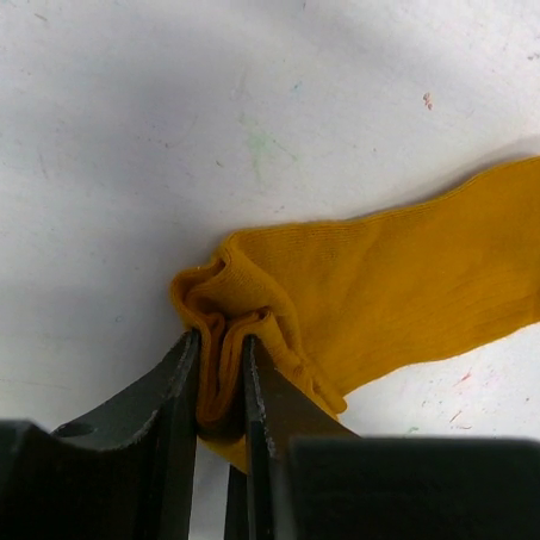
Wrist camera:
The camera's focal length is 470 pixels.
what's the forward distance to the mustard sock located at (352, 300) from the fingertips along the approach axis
About 0.030 m along the axis.
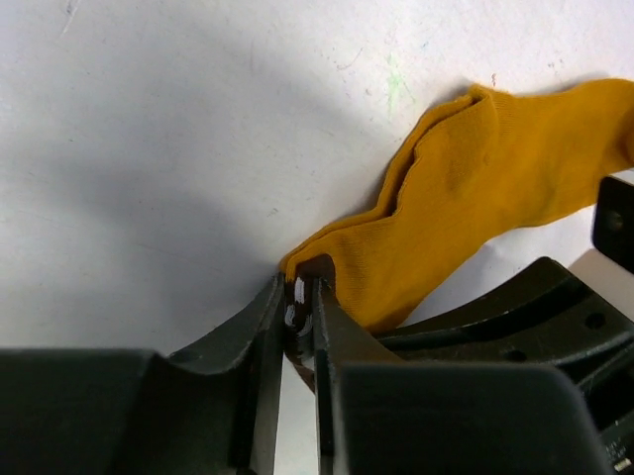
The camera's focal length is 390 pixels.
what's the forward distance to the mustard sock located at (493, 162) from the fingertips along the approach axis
About 0.073 m along the axis.
